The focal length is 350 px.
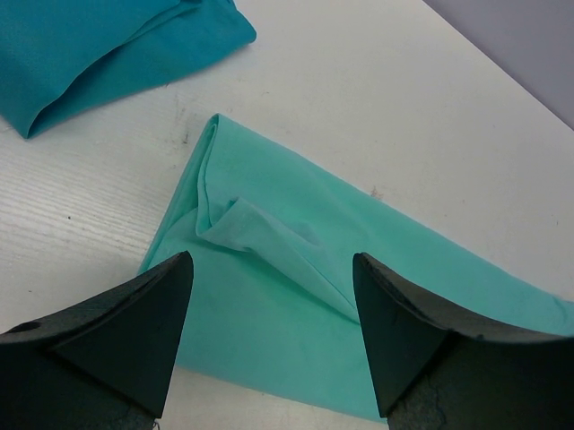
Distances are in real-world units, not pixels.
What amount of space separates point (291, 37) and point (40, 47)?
208mm

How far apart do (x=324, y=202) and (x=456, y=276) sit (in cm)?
19.6

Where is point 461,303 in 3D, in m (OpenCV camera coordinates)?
(0.202, 0.097, 0.402)

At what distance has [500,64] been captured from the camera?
492 mm

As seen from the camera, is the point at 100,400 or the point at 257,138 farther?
the point at 257,138

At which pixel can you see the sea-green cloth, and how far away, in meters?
(270, 270), 0.288 meters

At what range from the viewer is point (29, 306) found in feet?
0.696

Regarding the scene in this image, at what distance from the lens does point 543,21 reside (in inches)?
16.40

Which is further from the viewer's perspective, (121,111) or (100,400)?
(121,111)

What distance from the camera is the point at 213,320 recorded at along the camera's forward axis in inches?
10.34

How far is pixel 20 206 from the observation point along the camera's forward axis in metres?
0.214

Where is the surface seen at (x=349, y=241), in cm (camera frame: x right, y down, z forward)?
(6.0, 2.1, 33.2)

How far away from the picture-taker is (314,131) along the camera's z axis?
32.6cm

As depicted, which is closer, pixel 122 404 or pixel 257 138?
pixel 122 404

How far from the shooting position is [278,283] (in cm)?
29.1

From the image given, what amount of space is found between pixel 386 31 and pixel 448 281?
0.939ft

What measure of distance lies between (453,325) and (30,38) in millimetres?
229

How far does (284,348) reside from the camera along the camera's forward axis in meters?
0.289
